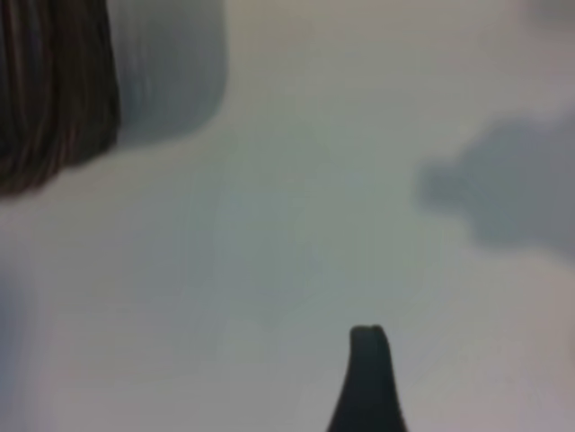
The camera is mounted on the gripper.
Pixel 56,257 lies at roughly thirty-seven centimetres from the camera.
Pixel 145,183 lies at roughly thirty-seven centimetres from the camera.
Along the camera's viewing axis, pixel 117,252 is thirty-six centimetres out.
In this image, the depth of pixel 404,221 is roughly thirty-one centimetres.
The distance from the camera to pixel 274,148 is thirty-five centimetres.
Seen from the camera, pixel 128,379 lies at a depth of thirty-three centimetres.
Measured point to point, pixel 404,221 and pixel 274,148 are eleven centimetres apart.
